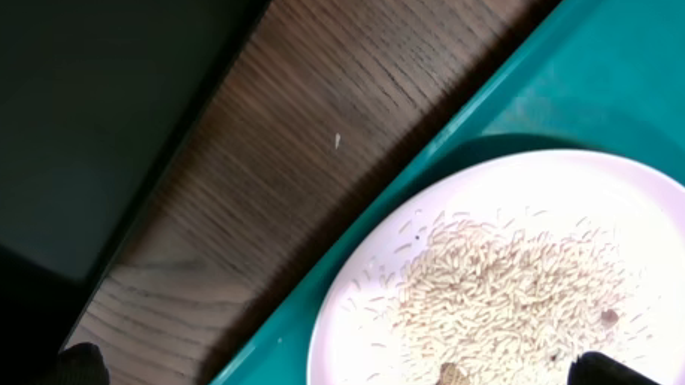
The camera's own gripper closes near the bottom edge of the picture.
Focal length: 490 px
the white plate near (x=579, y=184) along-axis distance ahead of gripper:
4.2 inches.
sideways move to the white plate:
Right 3.8 inches.
